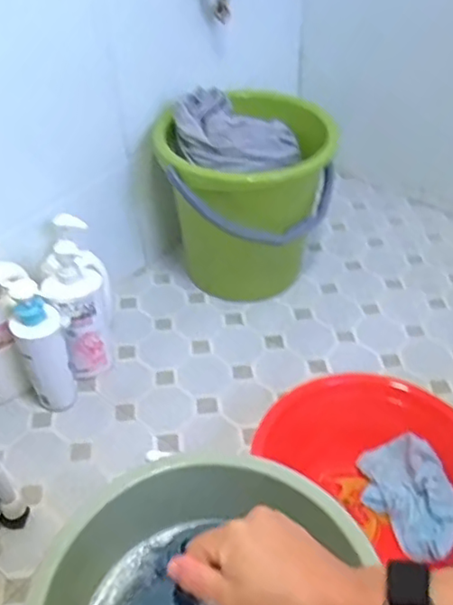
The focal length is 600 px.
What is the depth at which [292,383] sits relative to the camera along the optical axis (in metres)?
1.06

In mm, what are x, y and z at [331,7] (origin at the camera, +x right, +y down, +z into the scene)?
(277, -776, 1592)

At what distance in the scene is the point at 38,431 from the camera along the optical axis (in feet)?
3.27

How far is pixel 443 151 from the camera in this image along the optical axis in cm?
173.9

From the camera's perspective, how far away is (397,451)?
0.94m

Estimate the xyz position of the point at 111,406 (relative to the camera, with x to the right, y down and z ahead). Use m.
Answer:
(-0.195, 0.177, 1.020)

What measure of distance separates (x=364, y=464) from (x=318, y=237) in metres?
0.59

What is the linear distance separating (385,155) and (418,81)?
28.5cm

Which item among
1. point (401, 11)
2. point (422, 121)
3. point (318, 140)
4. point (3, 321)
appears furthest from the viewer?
point (422, 121)

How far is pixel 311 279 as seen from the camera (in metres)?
1.26

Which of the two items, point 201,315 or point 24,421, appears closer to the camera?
point 24,421

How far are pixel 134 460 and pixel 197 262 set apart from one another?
424mm

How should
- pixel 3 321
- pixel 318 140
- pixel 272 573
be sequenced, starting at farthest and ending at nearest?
1. pixel 318 140
2. pixel 3 321
3. pixel 272 573

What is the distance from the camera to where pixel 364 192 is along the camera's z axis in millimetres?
1473

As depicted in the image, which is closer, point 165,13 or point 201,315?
point 165,13

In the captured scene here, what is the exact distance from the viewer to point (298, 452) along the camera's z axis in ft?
3.02

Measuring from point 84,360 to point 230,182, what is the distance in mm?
389

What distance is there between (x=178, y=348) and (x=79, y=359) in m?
0.19

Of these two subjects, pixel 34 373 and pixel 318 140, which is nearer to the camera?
pixel 34 373

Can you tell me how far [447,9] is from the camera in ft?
4.53

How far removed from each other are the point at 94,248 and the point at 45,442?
0.41 meters

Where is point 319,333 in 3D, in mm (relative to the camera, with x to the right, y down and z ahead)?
(177, 59, 1140)

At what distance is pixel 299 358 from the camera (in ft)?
3.62
